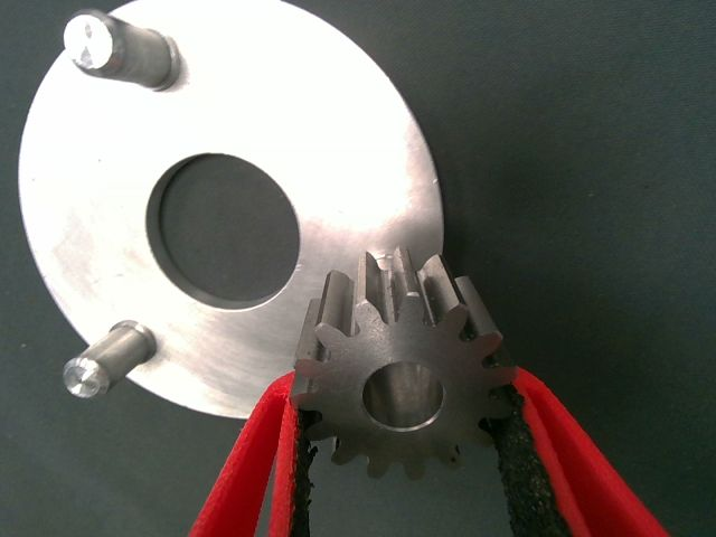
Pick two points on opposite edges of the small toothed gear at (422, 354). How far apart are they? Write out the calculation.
Actual size ≈ 3.8 cm
Edge pixels: (300, 407), (493, 324)
Size in the image = sqrt((493 - 300)^2 + (407 - 324)^2) = 210 px
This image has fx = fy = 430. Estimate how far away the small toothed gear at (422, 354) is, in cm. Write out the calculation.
Depth = focal length * actual size / size in the image = 430 * 3.8 / 210 = 7.8 cm
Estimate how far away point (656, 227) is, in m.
0.127
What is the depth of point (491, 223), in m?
0.131
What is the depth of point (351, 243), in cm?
13.0
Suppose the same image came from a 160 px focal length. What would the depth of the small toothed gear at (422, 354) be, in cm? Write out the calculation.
Depth = focal length * actual size / size in the image = 160 * 3.8 / 210 = 2.9 cm
